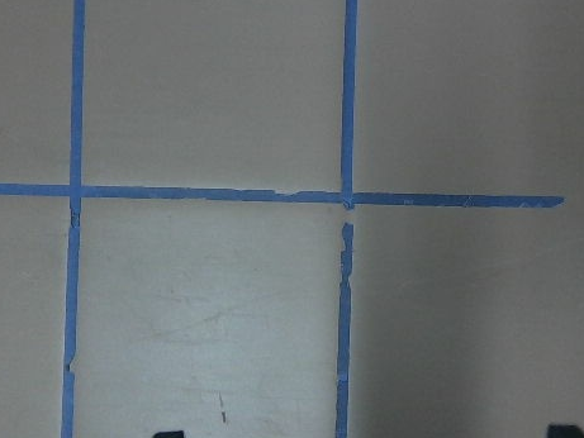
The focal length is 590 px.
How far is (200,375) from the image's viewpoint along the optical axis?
51.7 centimetres

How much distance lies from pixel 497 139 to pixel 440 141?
4.9 cm

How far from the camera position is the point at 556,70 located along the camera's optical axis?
0.499 meters

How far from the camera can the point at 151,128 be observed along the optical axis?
0.525 meters

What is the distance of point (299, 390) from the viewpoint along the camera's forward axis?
51.0 centimetres

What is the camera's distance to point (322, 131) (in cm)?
51.3

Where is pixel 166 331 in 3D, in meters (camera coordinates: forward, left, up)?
(0.520, 0.110, -0.099)

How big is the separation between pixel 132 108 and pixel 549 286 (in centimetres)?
39.5

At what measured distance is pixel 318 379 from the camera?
0.509 m

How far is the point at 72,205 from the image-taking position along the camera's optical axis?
0.529 meters

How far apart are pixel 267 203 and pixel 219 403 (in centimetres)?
18.1

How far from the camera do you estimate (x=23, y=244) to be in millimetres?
532

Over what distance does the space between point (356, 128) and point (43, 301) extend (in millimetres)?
316

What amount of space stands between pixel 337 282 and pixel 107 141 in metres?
0.239

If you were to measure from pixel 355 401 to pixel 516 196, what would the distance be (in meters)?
0.226

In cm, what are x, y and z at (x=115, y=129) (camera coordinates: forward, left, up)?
(52.7, 15.5, 7.9)

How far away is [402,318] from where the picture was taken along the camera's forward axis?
504 mm

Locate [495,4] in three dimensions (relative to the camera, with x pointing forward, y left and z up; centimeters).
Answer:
(50.4, -17.6, 18.6)
